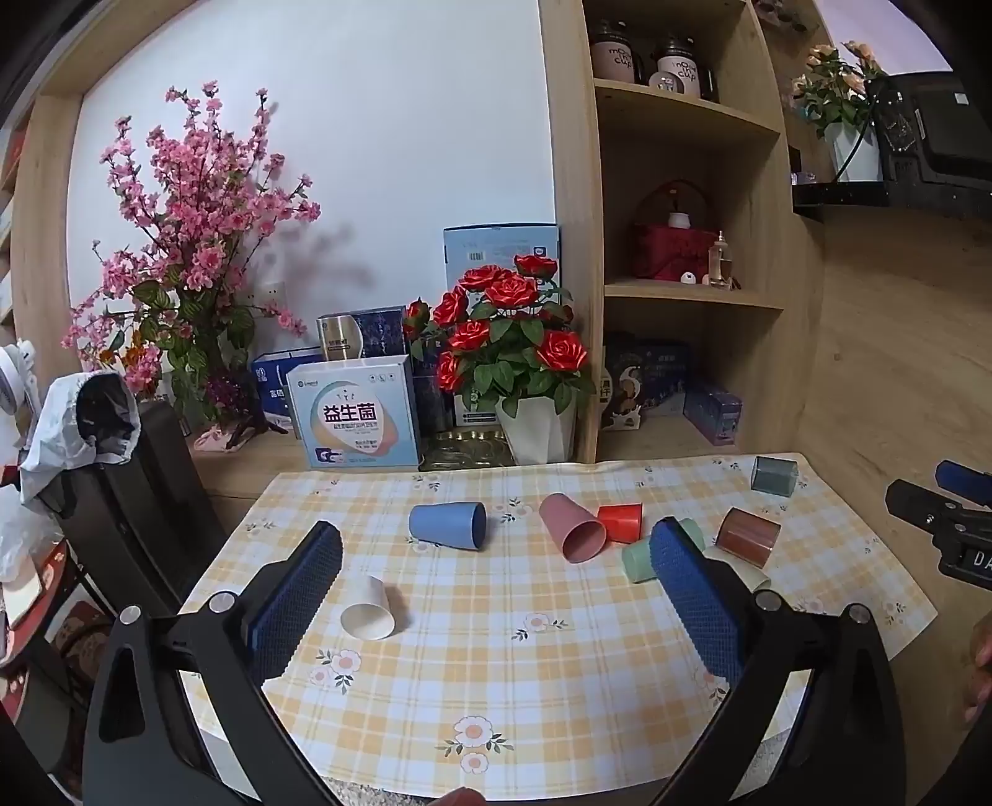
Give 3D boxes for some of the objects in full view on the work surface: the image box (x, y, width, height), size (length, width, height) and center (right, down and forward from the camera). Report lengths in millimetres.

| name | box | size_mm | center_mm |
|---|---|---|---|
| white cup | [340, 575, 56, 65] | [66, 55, 62] | [-161, 255, 410] |
| pink cup | [539, 493, 68, 71] | [95, 80, 72] | [112, 181, 546] |

